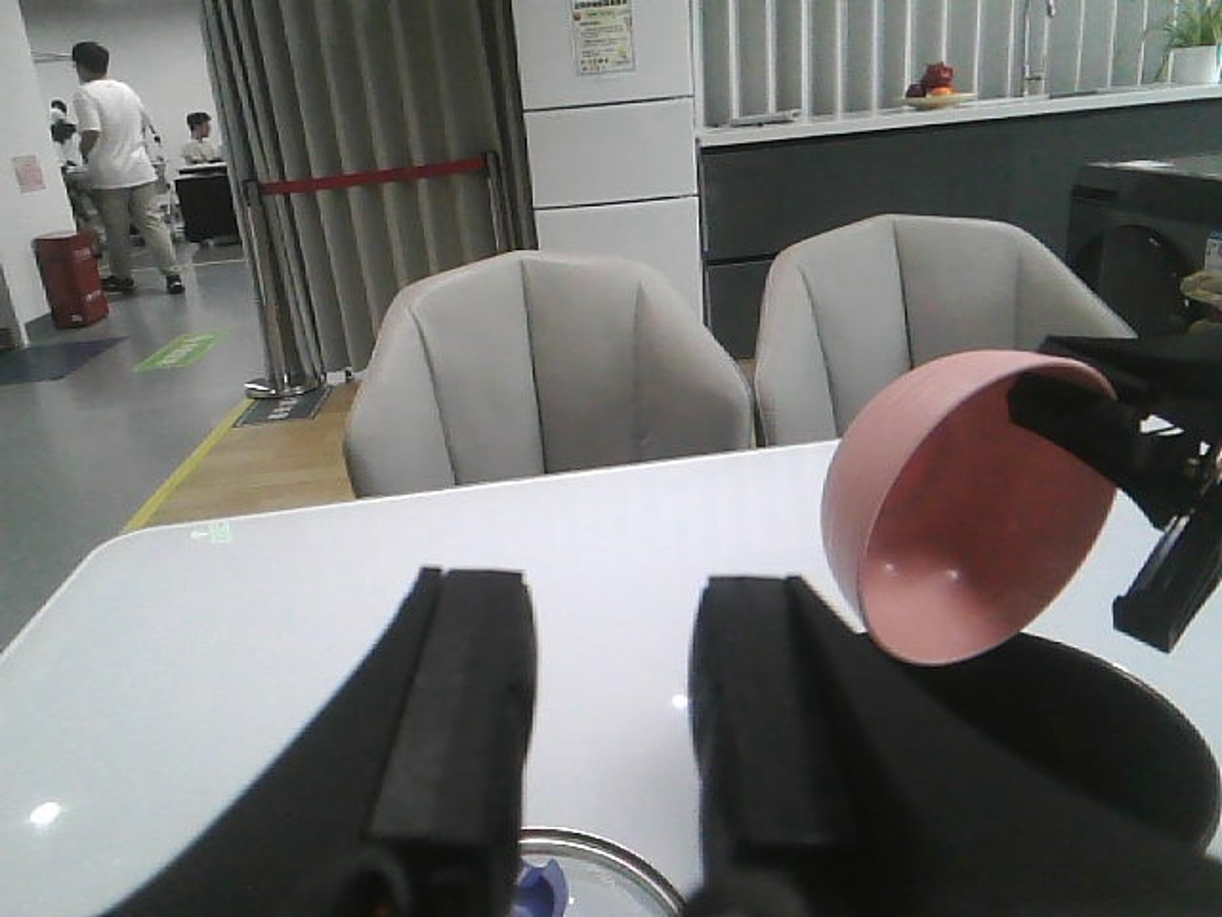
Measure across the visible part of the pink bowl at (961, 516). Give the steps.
Physical size ≈ 12.4 cm
Opposite edges: (968, 352), (968, 656)
Size in the image = 656 − 352 = 304 px
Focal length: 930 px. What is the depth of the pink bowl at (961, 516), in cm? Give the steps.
Depth = focal length × physical size ÷ size in the image = 930 × 12.4 ÷ 304 = 37.9 cm
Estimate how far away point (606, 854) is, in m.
0.452
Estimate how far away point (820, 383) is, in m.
1.207
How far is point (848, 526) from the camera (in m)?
0.343
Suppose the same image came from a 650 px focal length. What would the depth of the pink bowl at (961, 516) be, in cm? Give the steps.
Depth = focal length × physical size ÷ size in the image = 650 × 12.4 ÷ 304 = 26.5 cm
